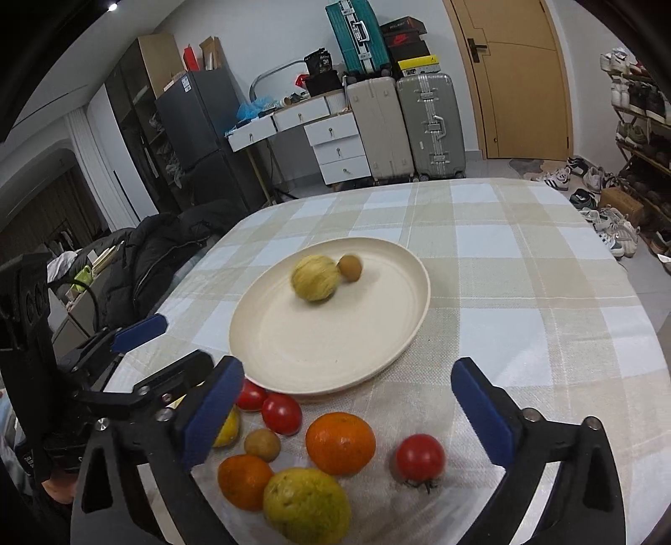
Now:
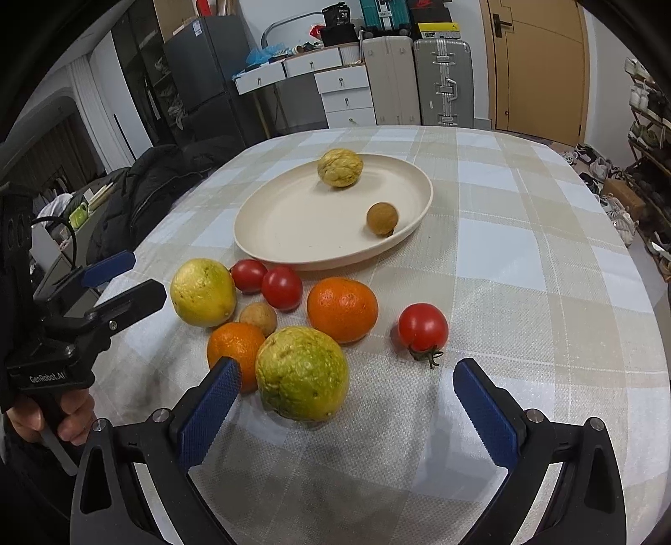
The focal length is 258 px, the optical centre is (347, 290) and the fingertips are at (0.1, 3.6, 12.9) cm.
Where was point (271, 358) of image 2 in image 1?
[276, 506]
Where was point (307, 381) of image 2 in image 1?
[309, 525]
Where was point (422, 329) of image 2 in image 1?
[419, 461]
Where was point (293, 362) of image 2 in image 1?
[295, 511]
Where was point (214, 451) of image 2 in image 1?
out of view
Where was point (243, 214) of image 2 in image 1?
[237, 318]
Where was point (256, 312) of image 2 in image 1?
[259, 443]
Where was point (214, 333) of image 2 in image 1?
[224, 463]
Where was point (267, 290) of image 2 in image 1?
[267, 416]
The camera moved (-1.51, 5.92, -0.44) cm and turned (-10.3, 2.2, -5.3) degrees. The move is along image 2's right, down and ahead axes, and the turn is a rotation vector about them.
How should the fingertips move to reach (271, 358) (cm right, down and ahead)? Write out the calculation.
In image 1: (276, 506)
Lens distortion: too large to triangulate
Estimated depth ≈ 12.0 cm
Right of the camera ≈ -3.7 cm
Down from the camera ≈ 3.4 cm
Offset = (right, down, depth) - fingertips = (-3.7, 3.4, 12.0) - (0.1, 3.6, 12.9) = (-3.8, -0.2, -0.9) cm
Between the fingers? maybe
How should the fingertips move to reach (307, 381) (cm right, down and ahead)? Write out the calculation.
In image 1: (309, 525)
Lens distortion: too large to triangulate
Estimated depth ≈ 11.4 cm
Right of the camera ≈ -1.9 cm
Down from the camera ≈ 4.2 cm
Offset = (right, down, depth) - fingertips = (-1.9, 4.2, 11.4) - (0.1, 3.6, 12.9) = (-2.0, 0.6, -1.5) cm
Between the fingers? yes
